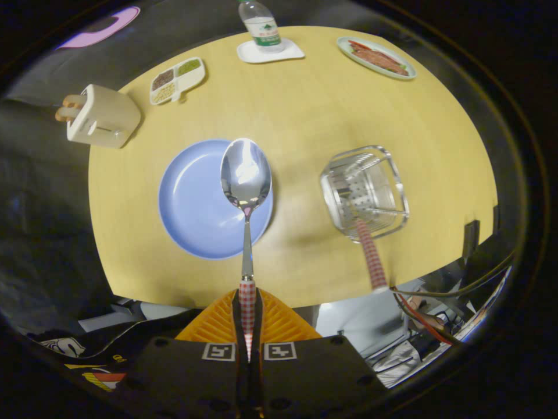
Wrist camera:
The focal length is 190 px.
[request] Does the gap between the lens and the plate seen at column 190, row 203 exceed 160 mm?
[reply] Yes.
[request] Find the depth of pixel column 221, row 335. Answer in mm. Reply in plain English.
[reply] Pixel column 221, row 335 lies at roughly 76 mm from the camera.
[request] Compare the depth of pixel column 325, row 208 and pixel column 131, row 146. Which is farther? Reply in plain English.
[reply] Between pixel column 325, row 208 and pixel column 131, row 146, the more distant from the lens is pixel column 131, row 146.
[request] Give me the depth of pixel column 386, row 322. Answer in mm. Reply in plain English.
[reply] Measured from the camera, pixel column 386, row 322 is 858 mm away.
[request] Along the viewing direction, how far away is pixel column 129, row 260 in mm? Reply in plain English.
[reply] The estimated depth of pixel column 129, row 260 from the camera is 338 mm.
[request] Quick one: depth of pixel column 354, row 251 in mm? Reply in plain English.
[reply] The camera depth at pixel column 354, row 251 is 272 mm.
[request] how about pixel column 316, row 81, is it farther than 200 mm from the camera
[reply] Yes.
